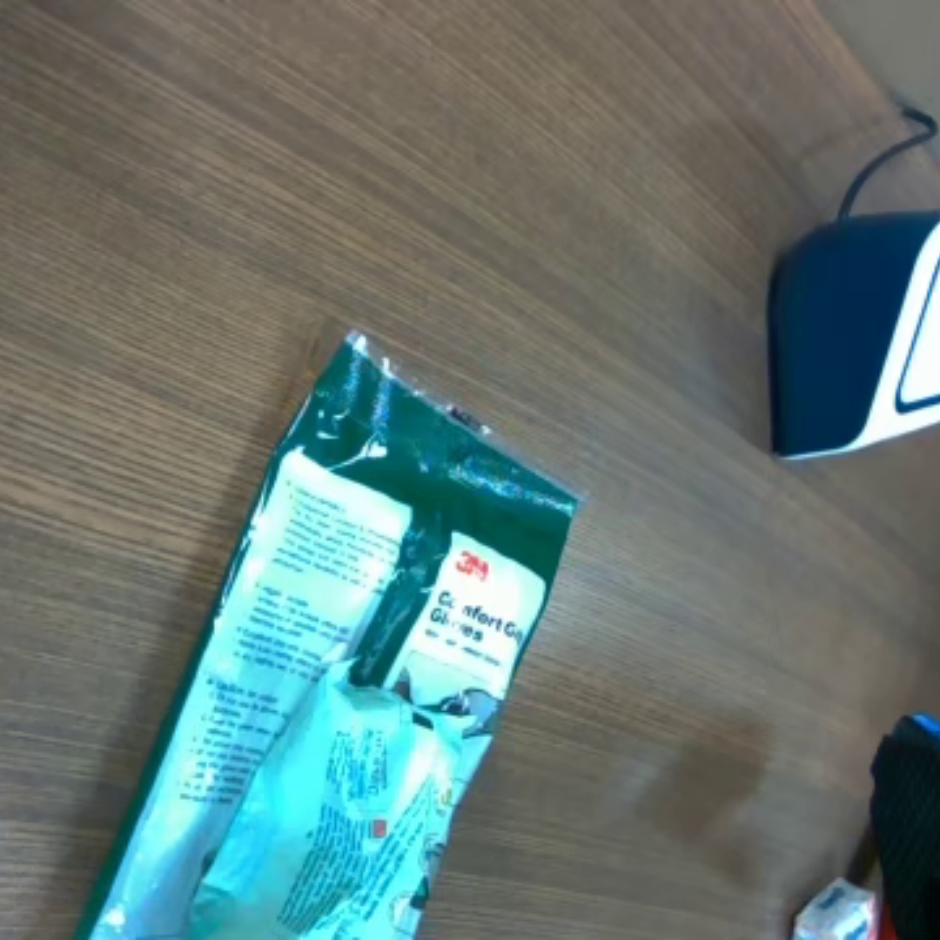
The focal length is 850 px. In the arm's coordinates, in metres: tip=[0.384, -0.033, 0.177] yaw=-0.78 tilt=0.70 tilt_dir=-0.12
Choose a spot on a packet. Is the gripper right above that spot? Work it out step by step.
Packet: pixel (406, 533)
Where the gripper would land: (77, 556)
Offset right in the picture ≈ 0.109 m
Offset up in the picture ≈ 0.002 m
Picture right, in the arm's axes = (cos(yaw), sin(yaw)) = (cos(-0.78), sin(-0.78)) = (0.711, -0.703)
Picture up, in the arm's axes = (-sin(yaw), cos(yaw)) = (0.703, 0.711)
Move = offset right × picture right + offset up × picture up = 0.109 × (0.711, -0.703) + 0.002 × (0.703, 0.711) = (0.079, -0.075) m
New position = tip + move = (0.384, -0.033) + (0.079, -0.075) = (0.463, -0.108) m
Length of the move = √(0.079² + (-0.075)²) = 0.109 m
Lined up (within 0.02 m)? 0.109 ≥ 0.02, so no
